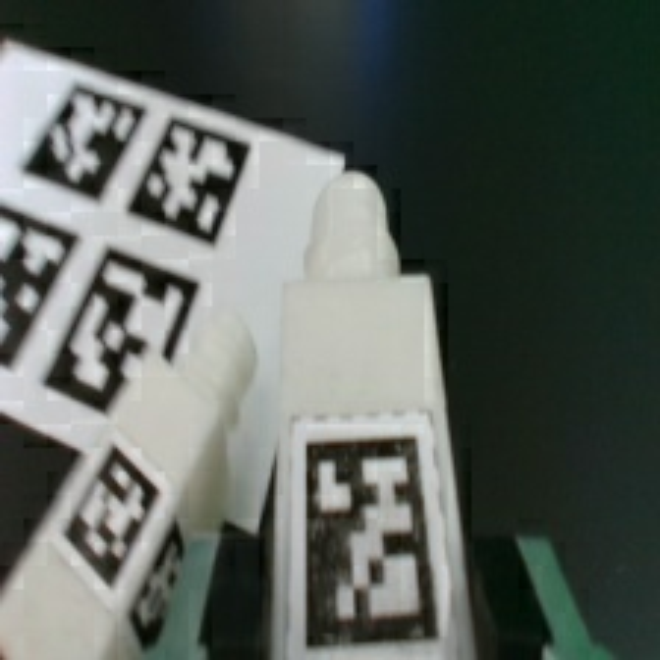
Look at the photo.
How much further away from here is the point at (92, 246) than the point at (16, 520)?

5.2 centimetres

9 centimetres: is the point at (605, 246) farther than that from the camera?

yes

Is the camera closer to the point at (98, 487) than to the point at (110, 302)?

yes

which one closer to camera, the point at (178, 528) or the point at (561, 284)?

the point at (178, 528)

